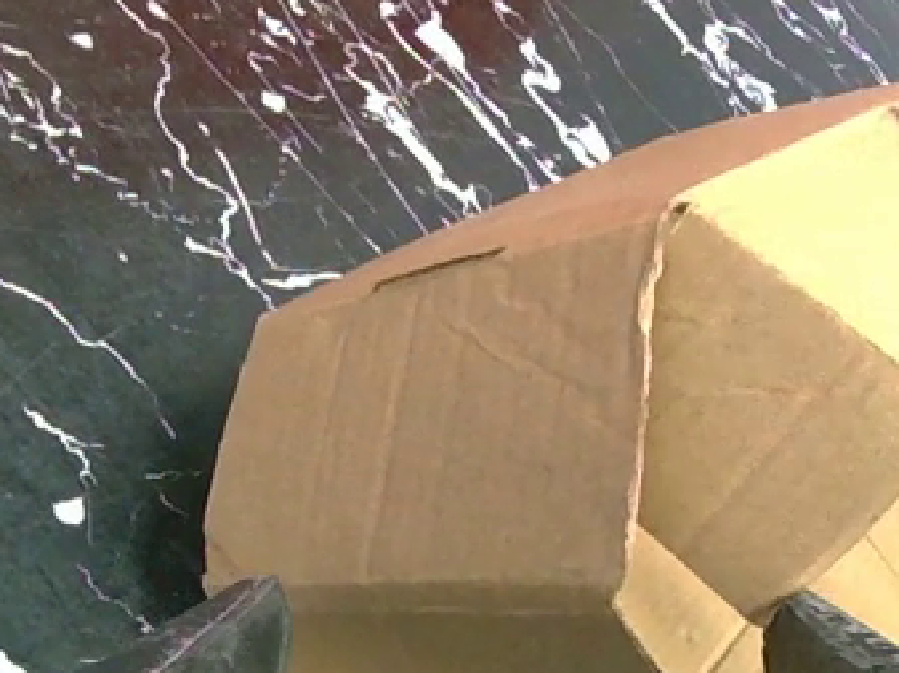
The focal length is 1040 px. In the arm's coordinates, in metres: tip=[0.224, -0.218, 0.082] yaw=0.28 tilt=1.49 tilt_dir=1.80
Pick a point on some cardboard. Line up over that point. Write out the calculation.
Cardboard: pixel (541, 453)
Spot straight below the gripper: (442, 664)
Error right in the image ≈ -0.010 m, ignoring height (the point only appears right of the landing spot because of the viewpoint)
Error up in the image ≈ 0.012 m
Image right, in the arm's axes = (cos(yaw), sin(yaw)) = (cos(0.28), sin(0.28)) = (0.961, 0.276)
Image up, in the arm's axes = (-sin(yaw), cos(yaw)) = (-0.276, 0.961)
Move = error right · image right + error up · image up = -0.010 · (0.961, 0.276) + 0.012 · (-0.276, 0.961) = (-0.013, 0.009) m
New position = tip + move = (0.224, -0.218) + (-0.013, 0.009) = (0.211, -0.209) m
Length of the move = √((-0.013)² + 0.009²) = 0.016 m
Already lined up (within 0.02 m)? 0.016 < 0.02, so yes
